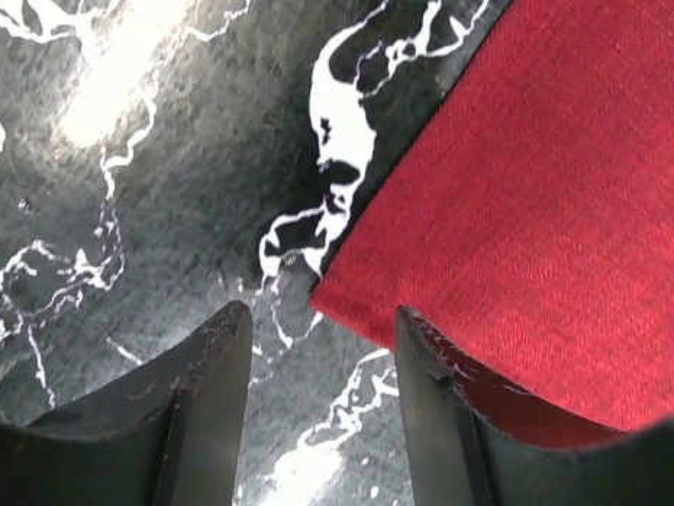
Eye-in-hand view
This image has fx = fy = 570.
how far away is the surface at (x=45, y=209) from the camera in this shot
14.9 cm
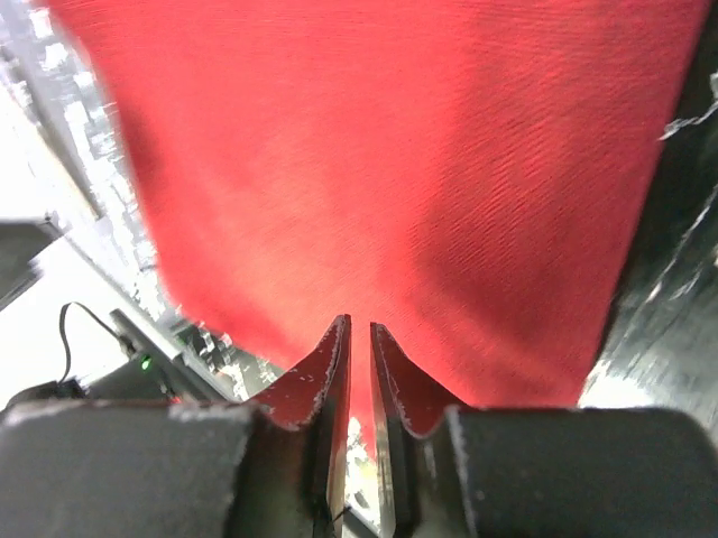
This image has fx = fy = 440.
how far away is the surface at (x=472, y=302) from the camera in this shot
14.2 cm
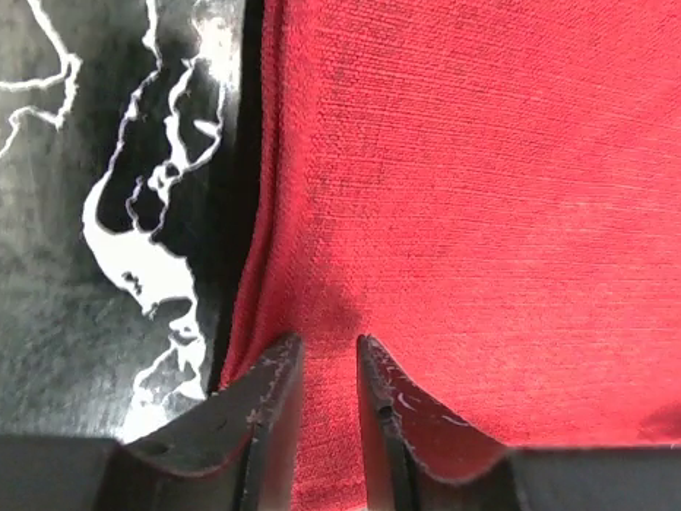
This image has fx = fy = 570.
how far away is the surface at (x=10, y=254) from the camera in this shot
11.5 cm
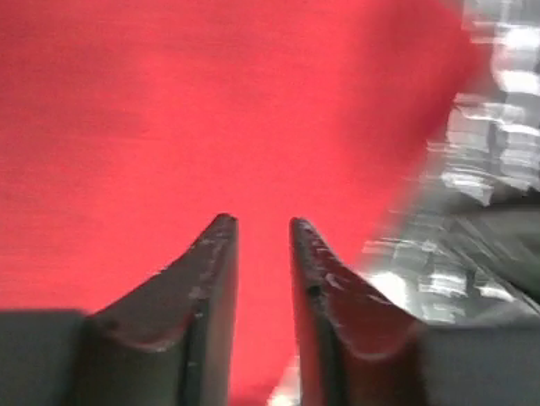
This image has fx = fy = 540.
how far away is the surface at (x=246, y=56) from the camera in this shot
22.2 cm
